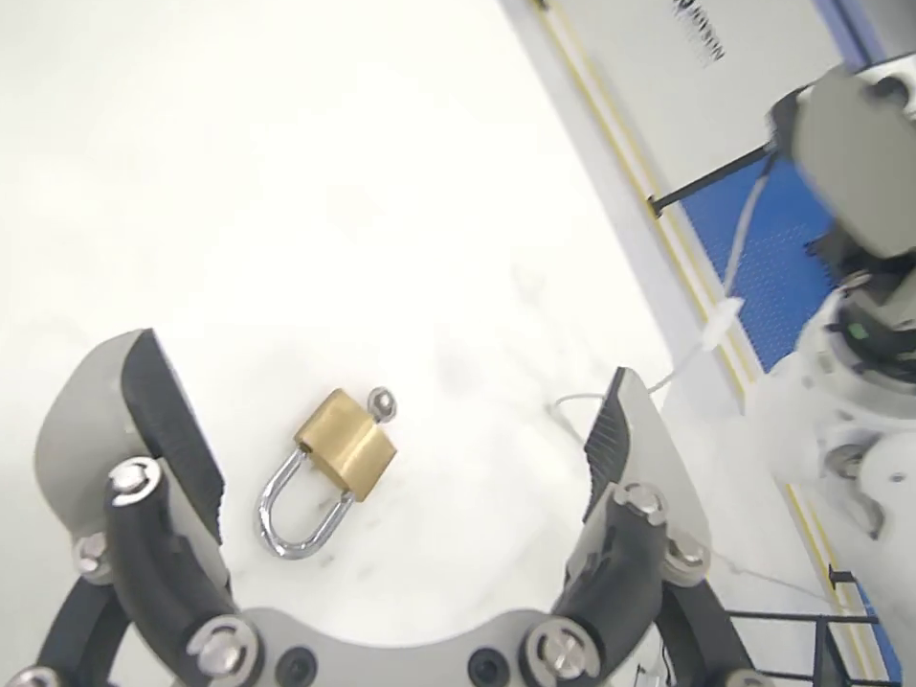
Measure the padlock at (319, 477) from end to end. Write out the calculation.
Physical size ~ 9.8 cm
Edges: (264, 541), (391, 394)
Size in pixels = sqrt((391 - 264)**2 + (541 - 394)**2) = 194 px
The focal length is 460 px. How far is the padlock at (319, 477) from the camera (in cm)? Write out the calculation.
Depth = focal length * physical size / size in pixels = 460 * 9.8 / 194 = 23.2 cm
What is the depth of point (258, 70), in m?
0.25
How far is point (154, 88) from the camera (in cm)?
20.9
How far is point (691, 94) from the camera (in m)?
2.35
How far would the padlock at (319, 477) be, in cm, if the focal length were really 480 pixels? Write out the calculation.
Depth = focal length * physical size / size in pixels = 480 * 9.8 / 194 = 24.2 cm
